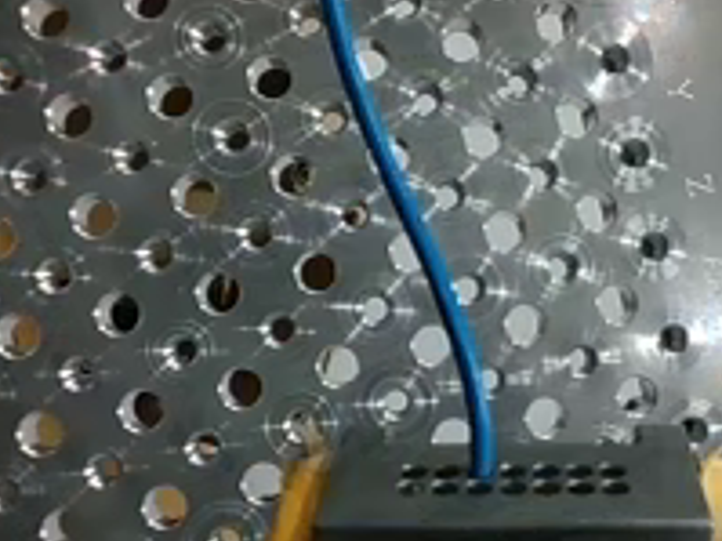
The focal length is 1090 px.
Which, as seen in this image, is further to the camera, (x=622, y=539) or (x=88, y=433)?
(x=88, y=433)

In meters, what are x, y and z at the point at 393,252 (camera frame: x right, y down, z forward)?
(0.007, -0.004, 0.226)

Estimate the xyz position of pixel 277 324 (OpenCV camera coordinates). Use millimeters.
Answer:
(-17, 11, 228)

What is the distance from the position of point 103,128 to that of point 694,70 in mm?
122

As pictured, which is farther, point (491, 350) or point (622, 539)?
point (491, 350)

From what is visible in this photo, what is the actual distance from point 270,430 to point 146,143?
6.3 centimetres

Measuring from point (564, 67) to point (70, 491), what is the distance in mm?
133

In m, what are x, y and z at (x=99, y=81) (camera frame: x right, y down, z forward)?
(-0.051, -0.037, 0.230)

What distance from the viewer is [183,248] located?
0.228 meters

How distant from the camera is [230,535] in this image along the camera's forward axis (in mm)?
225

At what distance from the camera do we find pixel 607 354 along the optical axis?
0.737ft

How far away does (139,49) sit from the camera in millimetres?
230

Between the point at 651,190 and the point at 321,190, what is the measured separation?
69 millimetres

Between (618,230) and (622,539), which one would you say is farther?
(618,230)

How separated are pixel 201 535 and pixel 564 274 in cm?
9.2

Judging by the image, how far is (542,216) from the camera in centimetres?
22.6

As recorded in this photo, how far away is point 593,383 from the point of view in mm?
224

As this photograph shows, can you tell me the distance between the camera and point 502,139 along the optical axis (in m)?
0.227

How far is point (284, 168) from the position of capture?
9.00 inches

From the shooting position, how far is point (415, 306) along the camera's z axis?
22.6 cm

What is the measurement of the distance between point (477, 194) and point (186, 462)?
0.081 meters
